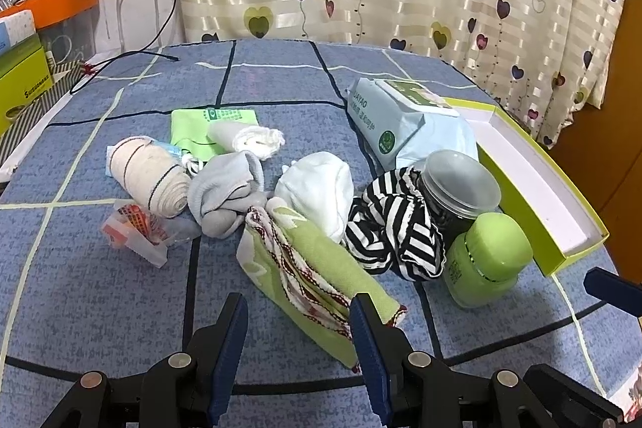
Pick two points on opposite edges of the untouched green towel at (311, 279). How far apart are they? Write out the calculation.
Actual size ~ 5.4 cm
Edge pixels: (282, 310), (342, 247)
Apparent size = sqrt((342 - 282)**2 + (310 - 247)**2) = 87 px
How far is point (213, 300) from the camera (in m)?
0.194
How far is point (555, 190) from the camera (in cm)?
31.2
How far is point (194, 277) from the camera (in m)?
0.204
